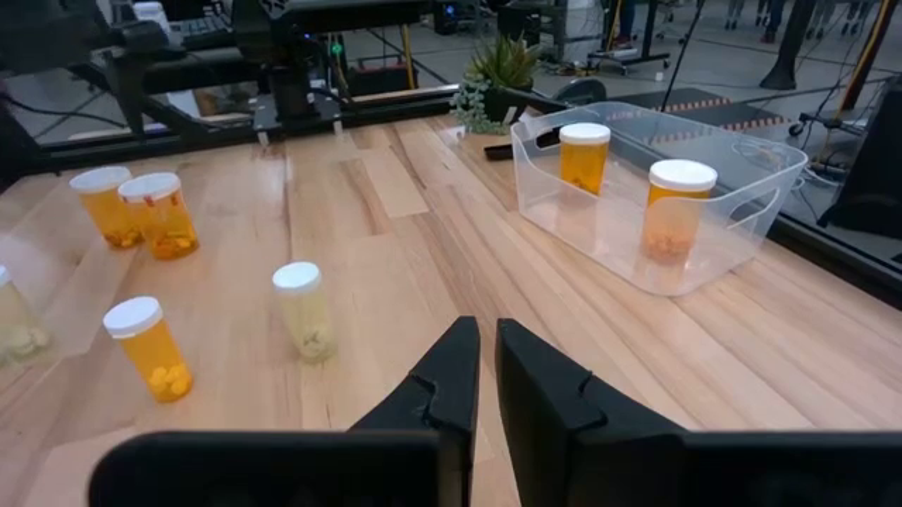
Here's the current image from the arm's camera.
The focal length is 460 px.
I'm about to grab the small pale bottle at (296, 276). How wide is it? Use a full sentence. In reality, the small pale bottle at (296, 276) is 2.6 centimeters wide.
